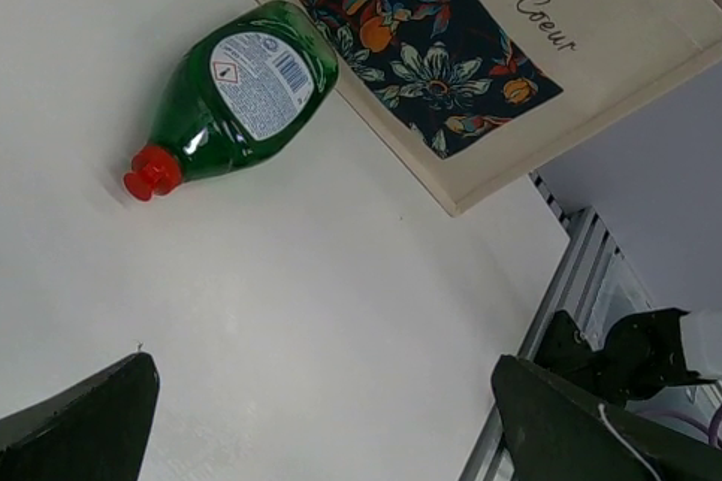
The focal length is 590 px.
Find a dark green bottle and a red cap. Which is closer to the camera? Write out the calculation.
Dark green bottle: pixel (245, 88), depth ≈ 40.0 cm
Red cap: pixel (156, 169), depth ≈ 34.8 cm
Comparison: 34.8 < 40.0
Closer to the camera: red cap
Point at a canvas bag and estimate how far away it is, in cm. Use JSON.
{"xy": [604, 21], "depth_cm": 41.4}
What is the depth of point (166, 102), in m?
0.374
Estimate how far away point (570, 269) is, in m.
0.704
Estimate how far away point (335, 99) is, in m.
0.522
